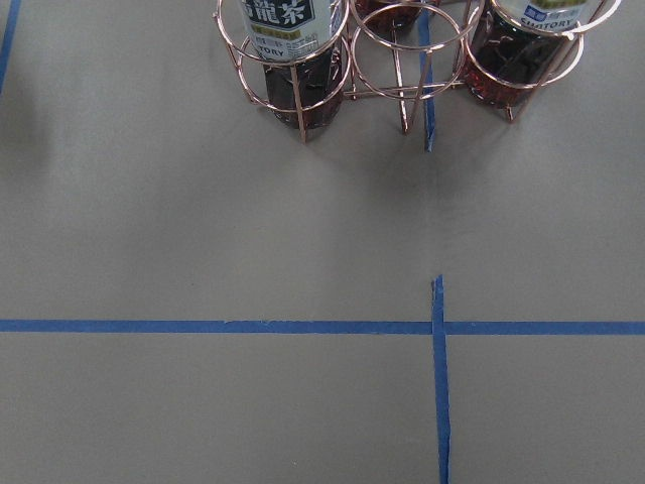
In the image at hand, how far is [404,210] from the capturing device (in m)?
0.385

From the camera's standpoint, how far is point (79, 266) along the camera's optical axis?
0.392 m

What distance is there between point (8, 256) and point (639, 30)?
1.911ft

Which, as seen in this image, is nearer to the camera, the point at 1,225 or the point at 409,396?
the point at 409,396

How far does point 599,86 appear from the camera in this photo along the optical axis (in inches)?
15.75

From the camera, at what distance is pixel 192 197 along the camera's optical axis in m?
0.400

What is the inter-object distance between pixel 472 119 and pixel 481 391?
0.222 m

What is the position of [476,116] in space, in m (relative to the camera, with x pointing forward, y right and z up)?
(0.401, 0.131, 0.110)

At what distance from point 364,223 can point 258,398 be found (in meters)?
0.161

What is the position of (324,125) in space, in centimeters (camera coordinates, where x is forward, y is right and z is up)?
(40.3, 0.1, 10.3)

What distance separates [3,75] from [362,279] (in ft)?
1.285

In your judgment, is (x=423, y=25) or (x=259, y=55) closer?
(x=259, y=55)

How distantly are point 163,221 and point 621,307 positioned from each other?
1.214ft

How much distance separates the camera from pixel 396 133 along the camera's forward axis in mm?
402

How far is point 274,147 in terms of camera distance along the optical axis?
0.406 m

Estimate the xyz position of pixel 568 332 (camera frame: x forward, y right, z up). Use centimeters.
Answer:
(35.3, 18.6, -6.6)

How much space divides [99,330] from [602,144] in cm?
43.9

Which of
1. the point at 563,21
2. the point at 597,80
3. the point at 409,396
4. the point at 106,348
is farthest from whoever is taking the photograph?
the point at 597,80

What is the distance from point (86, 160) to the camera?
0.415 m

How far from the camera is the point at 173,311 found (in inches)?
14.87

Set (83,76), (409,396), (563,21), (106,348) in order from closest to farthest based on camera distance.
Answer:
(563,21) < (409,396) < (106,348) < (83,76)

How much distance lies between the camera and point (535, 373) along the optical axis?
1.141 feet
